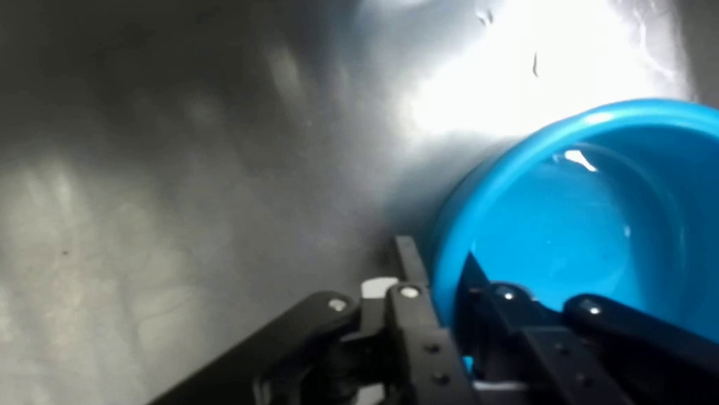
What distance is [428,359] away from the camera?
94 mm

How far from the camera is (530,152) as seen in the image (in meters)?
0.140

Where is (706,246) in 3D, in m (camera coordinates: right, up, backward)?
(0.115, -0.015, -0.175)

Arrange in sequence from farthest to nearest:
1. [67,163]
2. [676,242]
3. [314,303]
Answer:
[676,242]
[67,163]
[314,303]

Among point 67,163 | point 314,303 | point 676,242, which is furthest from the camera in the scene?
point 676,242

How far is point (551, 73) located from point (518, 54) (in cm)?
1.3

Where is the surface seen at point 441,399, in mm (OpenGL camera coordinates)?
(13, -32, -82)

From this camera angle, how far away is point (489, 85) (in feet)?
0.564

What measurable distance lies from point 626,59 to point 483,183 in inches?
3.14

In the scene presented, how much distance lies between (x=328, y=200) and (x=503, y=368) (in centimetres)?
8.0

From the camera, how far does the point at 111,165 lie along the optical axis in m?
0.159

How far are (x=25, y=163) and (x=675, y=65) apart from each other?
215mm

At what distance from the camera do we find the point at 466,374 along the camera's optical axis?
0.091 metres

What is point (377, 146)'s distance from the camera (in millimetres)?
170

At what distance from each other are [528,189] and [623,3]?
0.069 metres

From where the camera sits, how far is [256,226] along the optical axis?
0.551ft

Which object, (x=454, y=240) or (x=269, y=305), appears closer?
(x=454, y=240)

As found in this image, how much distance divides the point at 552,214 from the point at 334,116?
0.082 meters

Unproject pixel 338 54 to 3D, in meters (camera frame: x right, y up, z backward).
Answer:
(-0.007, 0.047, -0.163)

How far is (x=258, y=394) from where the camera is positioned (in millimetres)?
90

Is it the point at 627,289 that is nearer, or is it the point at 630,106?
the point at 630,106

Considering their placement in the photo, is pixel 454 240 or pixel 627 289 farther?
pixel 627 289

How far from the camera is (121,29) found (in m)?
0.153
